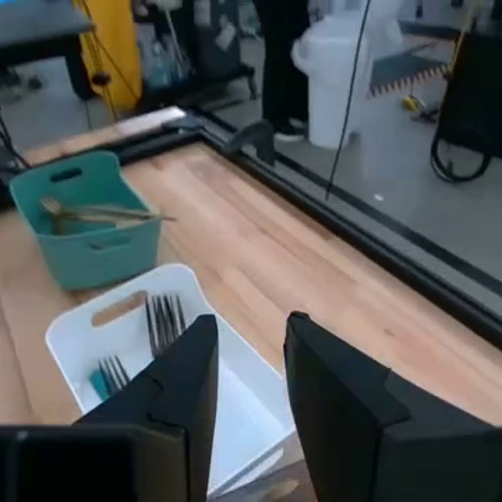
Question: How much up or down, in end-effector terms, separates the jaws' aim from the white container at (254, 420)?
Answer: down by 20.6 cm

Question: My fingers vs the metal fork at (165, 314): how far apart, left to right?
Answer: left by 5.5 cm

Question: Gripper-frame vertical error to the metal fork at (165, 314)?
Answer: down by 14.5 cm

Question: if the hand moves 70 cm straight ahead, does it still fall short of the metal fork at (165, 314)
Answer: no

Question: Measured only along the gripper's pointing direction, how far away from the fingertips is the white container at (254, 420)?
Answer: 20.6 cm

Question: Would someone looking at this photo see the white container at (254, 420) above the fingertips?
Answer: no

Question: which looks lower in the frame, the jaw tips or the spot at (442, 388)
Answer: the spot at (442, 388)

